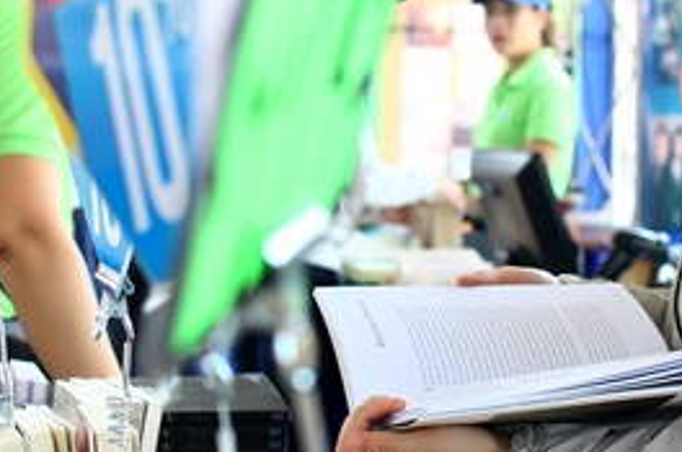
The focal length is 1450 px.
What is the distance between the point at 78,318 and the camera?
1.73m

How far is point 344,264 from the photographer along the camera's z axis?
365cm

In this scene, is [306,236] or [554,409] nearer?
[306,236]

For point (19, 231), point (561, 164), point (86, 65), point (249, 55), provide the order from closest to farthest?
point (249, 55)
point (86, 65)
point (19, 231)
point (561, 164)

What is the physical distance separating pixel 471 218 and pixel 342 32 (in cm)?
463

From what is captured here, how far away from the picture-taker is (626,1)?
21.2 ft

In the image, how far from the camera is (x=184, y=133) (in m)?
0.54

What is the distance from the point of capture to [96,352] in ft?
5.91

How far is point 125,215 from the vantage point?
1.86ft

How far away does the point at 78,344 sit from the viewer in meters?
1.77

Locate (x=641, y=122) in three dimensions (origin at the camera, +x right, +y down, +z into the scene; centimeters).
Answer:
(137, -47, 651)

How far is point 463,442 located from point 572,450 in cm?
9

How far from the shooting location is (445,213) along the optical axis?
4415 millimetres

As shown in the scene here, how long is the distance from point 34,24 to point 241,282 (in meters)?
0.18

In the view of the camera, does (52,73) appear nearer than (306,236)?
No

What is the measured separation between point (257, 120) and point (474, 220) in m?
4.61

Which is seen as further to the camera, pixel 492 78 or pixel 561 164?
pixel 492 78

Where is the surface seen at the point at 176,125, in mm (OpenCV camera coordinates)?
(-61, -38, 544)

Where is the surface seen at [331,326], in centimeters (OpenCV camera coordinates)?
(-1, 8, 118)

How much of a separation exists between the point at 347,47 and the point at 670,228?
5.87 meters

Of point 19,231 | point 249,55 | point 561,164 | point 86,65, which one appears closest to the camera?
point 249,55

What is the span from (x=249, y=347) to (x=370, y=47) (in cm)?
286

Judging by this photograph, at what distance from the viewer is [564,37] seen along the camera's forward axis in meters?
6.45
